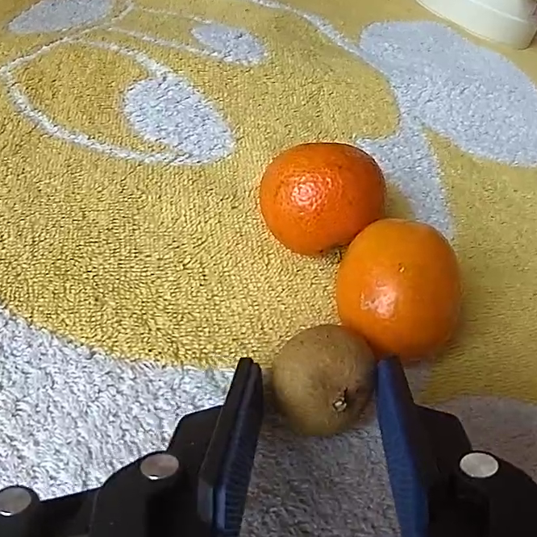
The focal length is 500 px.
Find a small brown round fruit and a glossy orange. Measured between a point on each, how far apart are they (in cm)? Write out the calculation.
Small brown round fruit: pixel (324, 389), depth ≈ 11.3 cm
Glossy orange: pixel (398, 288), depth ≈ 12.8 cm
Offset in the image plane ≈ 3.0 cm
Depth offset = 12.8 − 11.3 = 1.5 cm
Distance = √(offset in the image plane² + depth offset²) = √(3.0² + 1.5²) = 3.4 cm
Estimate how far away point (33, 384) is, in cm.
11.0
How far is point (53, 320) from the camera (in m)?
0.123
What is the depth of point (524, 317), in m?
0.173
